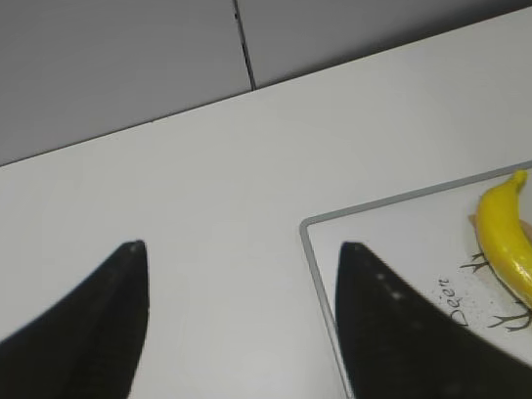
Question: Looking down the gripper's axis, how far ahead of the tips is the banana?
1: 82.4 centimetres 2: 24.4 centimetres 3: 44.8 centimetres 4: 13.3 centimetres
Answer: 2

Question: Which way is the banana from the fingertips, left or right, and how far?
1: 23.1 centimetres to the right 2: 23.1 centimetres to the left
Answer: 1

